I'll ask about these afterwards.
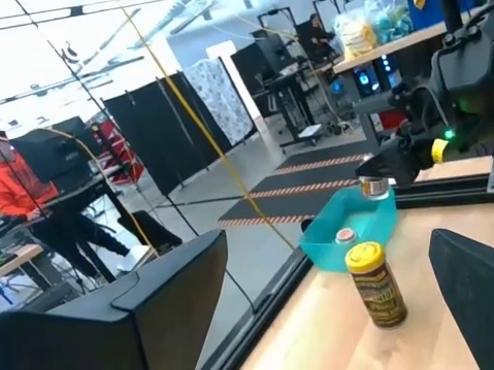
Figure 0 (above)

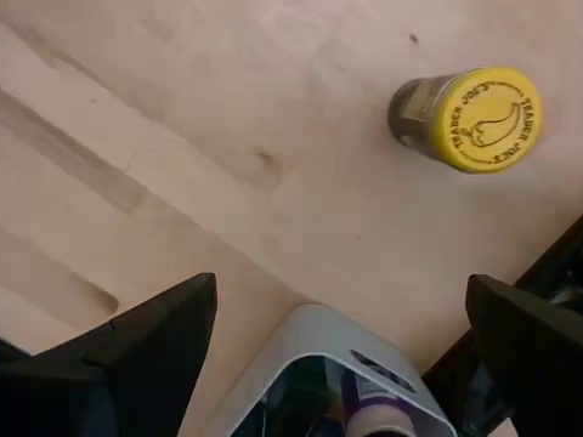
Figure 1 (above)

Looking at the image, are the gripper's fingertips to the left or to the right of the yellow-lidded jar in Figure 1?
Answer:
Left.
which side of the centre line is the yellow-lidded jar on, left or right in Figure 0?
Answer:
Right.
